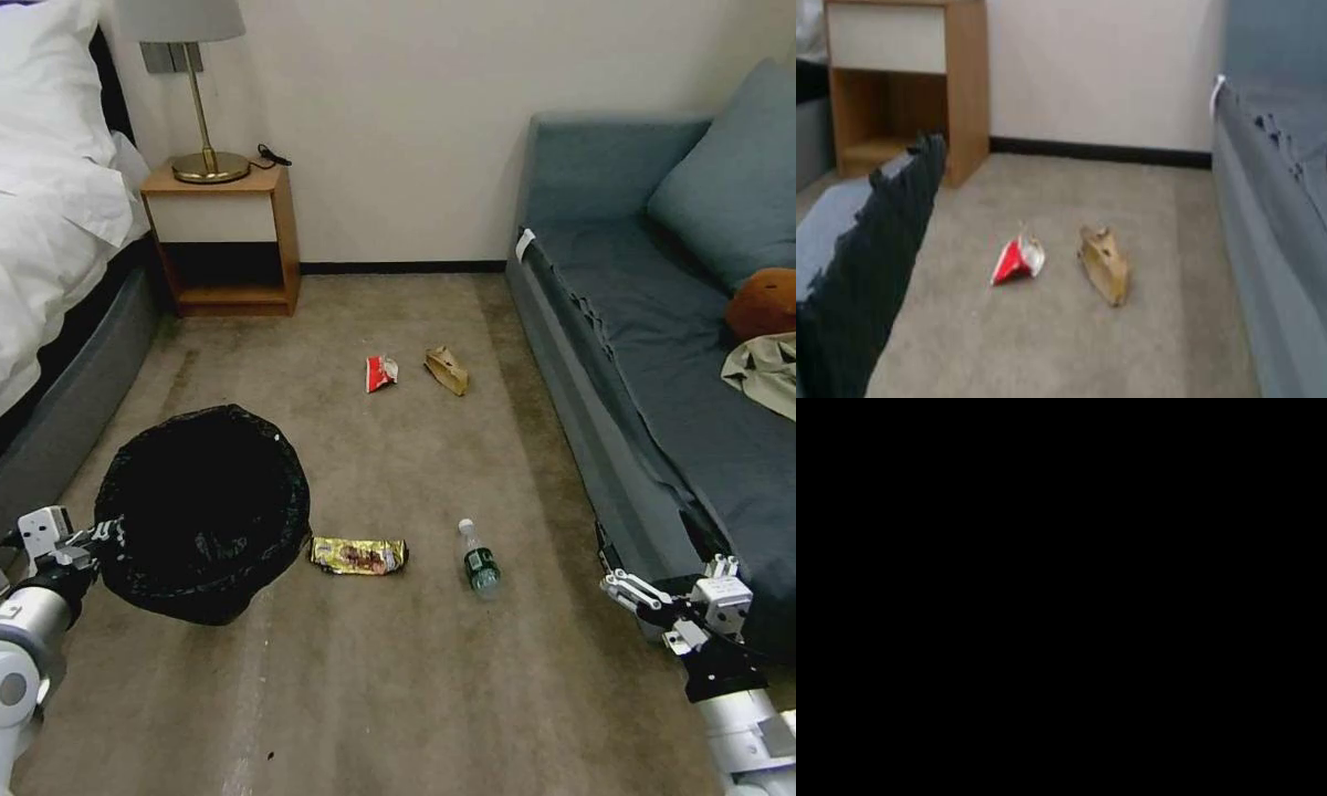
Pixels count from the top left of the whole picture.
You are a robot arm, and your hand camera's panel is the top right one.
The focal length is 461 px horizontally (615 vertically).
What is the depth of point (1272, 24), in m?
1.394
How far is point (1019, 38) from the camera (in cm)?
166.7
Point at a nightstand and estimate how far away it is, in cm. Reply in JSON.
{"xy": [899, 86], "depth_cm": 166.5}
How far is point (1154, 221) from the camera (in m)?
1.315
